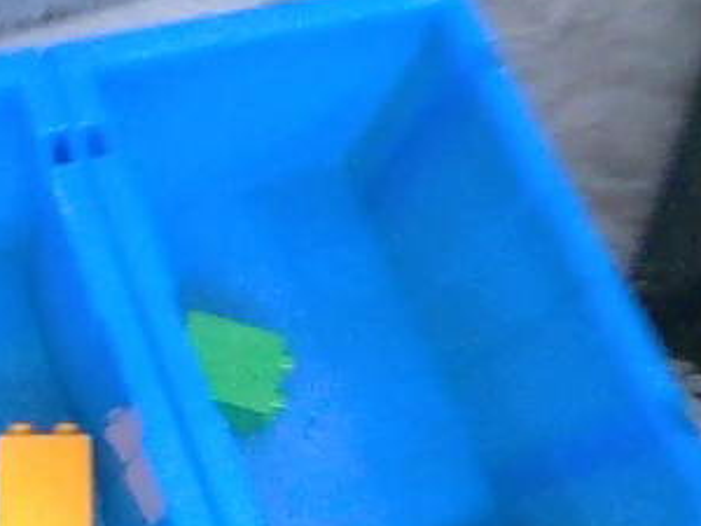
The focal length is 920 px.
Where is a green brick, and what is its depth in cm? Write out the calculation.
Pixel: (237, 368)
Edges: (230, 318), (269, 423)
Apparent span = √((269 − 230)² + (423 − 318)²) = 112 px
Physical span ≈ 4.2 cm
Depth = focal length × physical span ÷ apparent span = 920 × 4.2 ÷ 112 = 34.5 cm
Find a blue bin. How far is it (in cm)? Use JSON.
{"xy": [405, 309], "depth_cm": 39.6}
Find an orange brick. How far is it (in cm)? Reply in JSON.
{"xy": [43, 489], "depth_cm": 30.8}
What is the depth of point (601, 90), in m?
0.474
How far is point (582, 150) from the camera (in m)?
0.456
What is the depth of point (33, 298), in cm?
35.7
